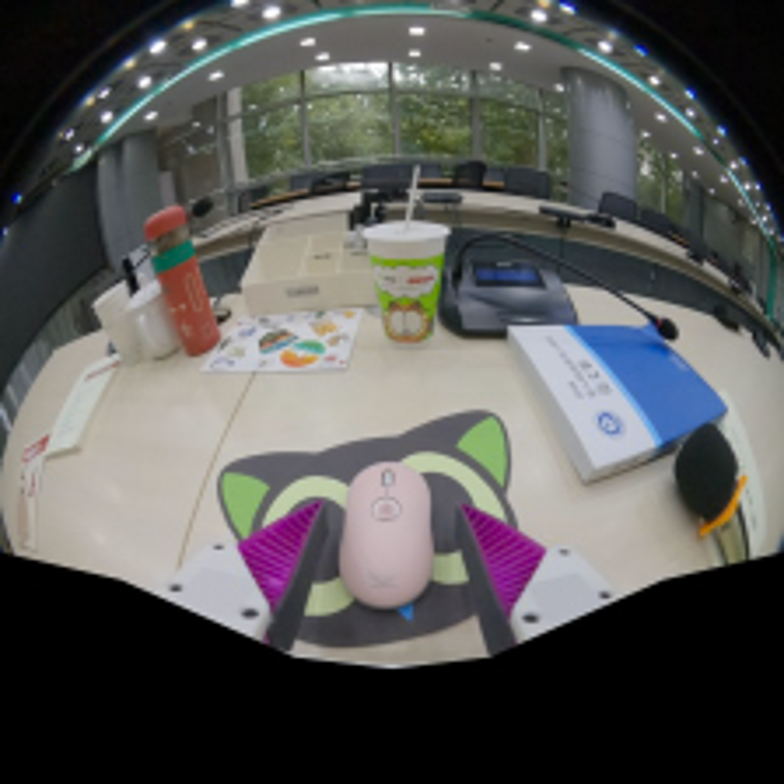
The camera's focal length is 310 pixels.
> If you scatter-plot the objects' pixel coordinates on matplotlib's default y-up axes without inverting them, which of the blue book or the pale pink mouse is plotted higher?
The pale pink mouse.
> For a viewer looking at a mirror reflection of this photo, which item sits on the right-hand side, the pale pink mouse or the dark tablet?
The pale pink mouse.
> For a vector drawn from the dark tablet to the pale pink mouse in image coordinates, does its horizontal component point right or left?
Left.
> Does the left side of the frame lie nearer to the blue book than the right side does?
No.
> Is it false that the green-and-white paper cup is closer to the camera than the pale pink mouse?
Yes.
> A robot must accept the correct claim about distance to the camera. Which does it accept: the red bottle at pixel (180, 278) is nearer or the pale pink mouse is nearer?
The pale pink mouse is nearer.
